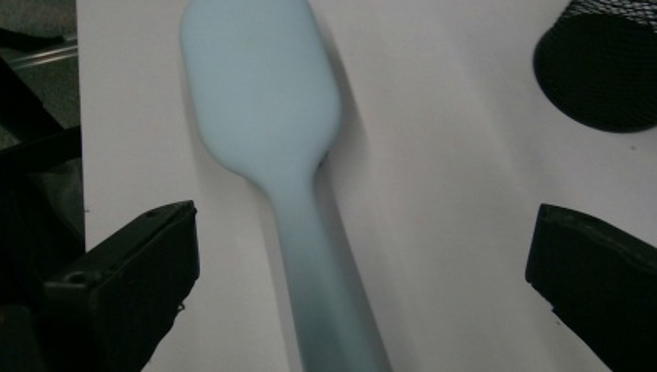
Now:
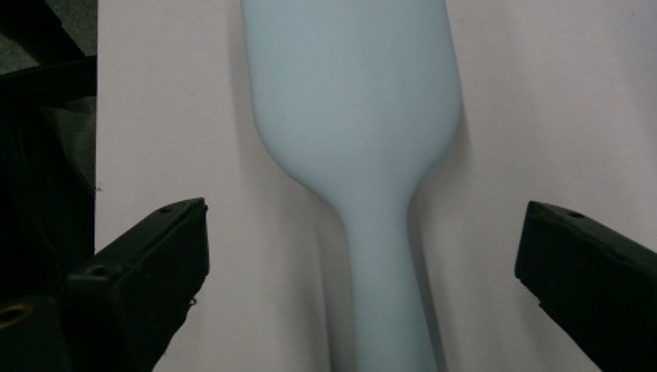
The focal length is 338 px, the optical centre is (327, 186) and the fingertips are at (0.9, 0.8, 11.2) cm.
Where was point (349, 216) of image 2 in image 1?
[271, 190]
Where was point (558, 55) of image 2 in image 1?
[424, 73]
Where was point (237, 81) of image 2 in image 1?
[190, 115]
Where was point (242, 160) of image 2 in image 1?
[198, 172]
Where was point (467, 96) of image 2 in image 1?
[363, 112]
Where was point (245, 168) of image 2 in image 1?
[200, 177]
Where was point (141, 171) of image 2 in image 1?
[120, 191]
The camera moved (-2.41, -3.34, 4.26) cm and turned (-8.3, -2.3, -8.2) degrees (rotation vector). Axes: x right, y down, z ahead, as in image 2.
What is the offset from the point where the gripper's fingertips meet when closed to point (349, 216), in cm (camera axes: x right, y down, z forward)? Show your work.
In image 1: (271, 190)
Lens distortion: small
With the camera's turn undone = (271, 190) rotated by (8.3, 2.3, 8.2) degrees = (288, 134)
Shift in y = 134 − 216 = -82 px
Pixels from centre = 134 − 186 = -52 px
Depth = (focal length × move down − pixels from centre × move ahead) ÷ shift = (338 × (-3.34) − (-52) × 4.26) ÷ (-82) = (-1128.92 − (-221.52)) ÷ (-82) = -907.4 ÷ (-82) = 11.1 cm
Right of the camera = (x − centre x) × depth ÷ focal length = (349 − 327) × 11.1 ÷ 338 = 0.7 cm
Down from the camera = (y − centre y) × depth ÷ focal length = (216 − 186) × 11.1 ÷ 338 = 1.0 cm
Offset = (right, down, depth) − fingertips = (0.7, 1.0, 11.1) − (0.9, 0.8, 11.2) = (-0.2, 0.2, -0.1) cm
Is that point where the fingertips would close? yes
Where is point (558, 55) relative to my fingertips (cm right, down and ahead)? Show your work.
In image 1: (424, 73)
Lens distortion: small
With the camera's turn undone = (424, 73) rotated by (8.3, 2.3, 8.2) degrees = (465, 31)
Shift in x = 465 − 558 = -93 px
Pixels from centre = 465 − 327 = 138 px
Depth = (focal length × move right − pixels from centre × move ahead) ÷ shift = (338 × (-2.41) − 138 × 4.26) ÷ (-93) = (-814.58 − 587.88) ÷ (-93) = -1402.46 ÷ (-93) = 15.1 cm
Right of the camera ≈ 10.5 cm
Down from the camera ≈ -6.0 cm
Offset = (right, down, depth) − fingertips = (10.5, -6.0, 15.1) − (0.9, 0.8, 11.2) = (9.6, -6.8, 3.9) cm
Is that point where the fingertips would close? no
